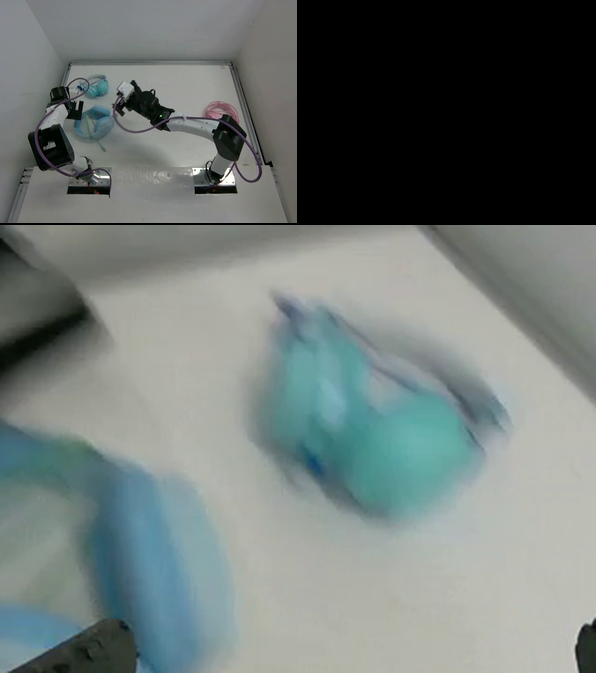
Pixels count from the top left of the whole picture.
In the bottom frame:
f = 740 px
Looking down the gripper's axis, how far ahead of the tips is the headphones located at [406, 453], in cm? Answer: 24.3 centimeters
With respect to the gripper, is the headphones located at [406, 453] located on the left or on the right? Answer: Right
